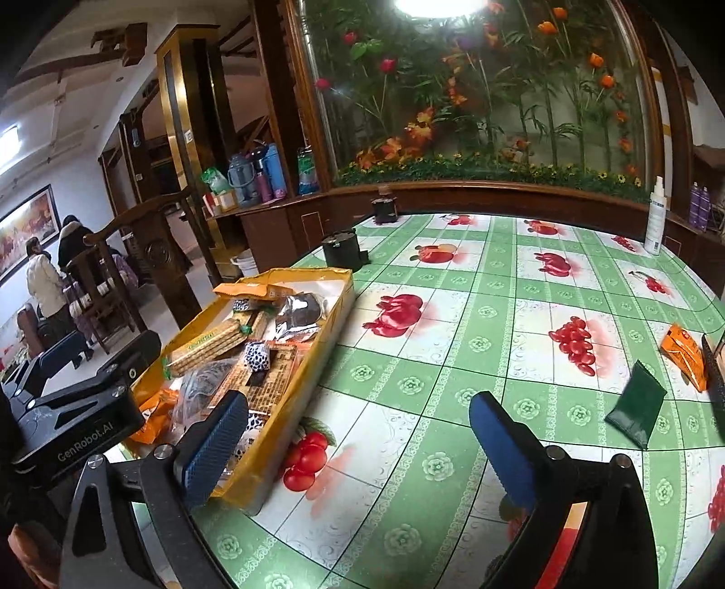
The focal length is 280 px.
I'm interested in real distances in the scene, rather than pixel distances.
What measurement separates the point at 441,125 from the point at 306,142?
80.5 cm

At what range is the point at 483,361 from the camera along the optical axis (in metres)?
0.237

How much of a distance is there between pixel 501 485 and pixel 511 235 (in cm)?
47.7

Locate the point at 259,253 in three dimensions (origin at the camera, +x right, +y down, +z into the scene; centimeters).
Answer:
(-64.1, -39.2, 171.6)

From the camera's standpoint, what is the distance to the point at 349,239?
0.419 m

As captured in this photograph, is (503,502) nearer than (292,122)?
Yes

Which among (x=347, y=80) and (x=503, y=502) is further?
(x=347, y=80)

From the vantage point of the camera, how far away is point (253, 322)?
32.0cm

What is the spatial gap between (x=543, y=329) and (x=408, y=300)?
168 mm

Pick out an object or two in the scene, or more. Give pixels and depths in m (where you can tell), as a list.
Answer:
- white spray bottle (657,218)
- tray (335,308): 0.282 m
- green fruit-print tablecloth (490,317): 0.287 m
- dark green packet (637,406)
- orange packet (684,354)

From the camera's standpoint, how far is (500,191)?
1.033 m

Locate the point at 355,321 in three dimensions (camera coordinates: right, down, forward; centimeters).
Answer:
(-0.2, 1.0, 32.8)

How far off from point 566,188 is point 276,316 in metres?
1.306

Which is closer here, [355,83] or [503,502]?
[503,502]

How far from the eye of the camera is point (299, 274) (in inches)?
14.52

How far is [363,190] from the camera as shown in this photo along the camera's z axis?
52.10 inches

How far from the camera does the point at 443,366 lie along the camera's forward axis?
24.3cm

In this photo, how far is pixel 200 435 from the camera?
0.075 metres
